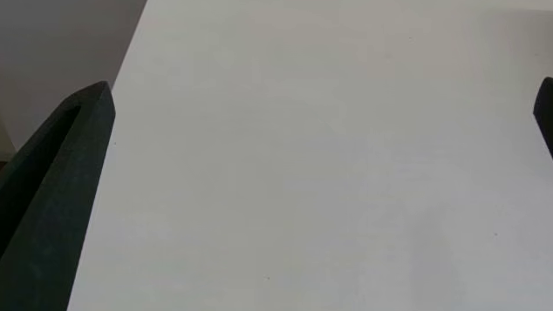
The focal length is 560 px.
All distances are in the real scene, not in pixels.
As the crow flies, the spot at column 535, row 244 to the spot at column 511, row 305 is 1.8 inches.
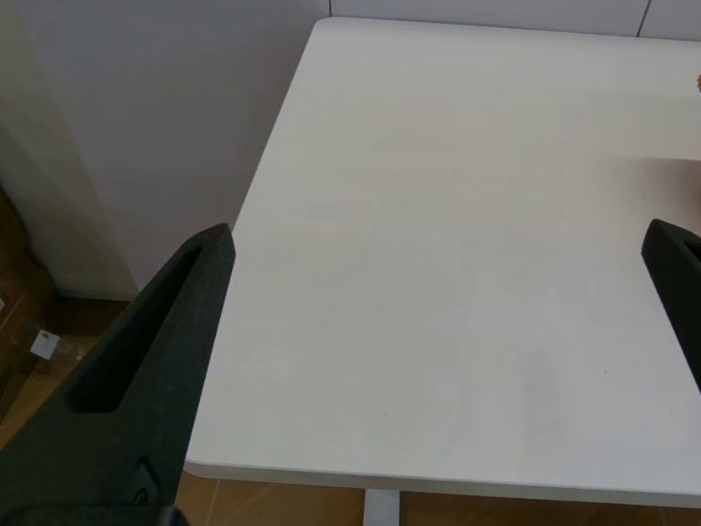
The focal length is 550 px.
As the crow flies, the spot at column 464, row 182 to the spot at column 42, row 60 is 25.4 inches.
